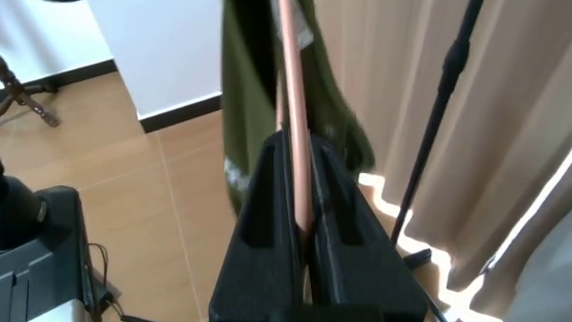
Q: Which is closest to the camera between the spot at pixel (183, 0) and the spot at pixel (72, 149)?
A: the spot at pixel (183, 0)
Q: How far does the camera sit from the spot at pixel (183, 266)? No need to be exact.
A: 4 ft
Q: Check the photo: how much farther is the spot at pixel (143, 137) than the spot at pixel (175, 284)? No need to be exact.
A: 2 ft
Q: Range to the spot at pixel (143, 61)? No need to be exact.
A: 5 ft
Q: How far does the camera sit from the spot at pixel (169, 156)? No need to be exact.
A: 5 ft
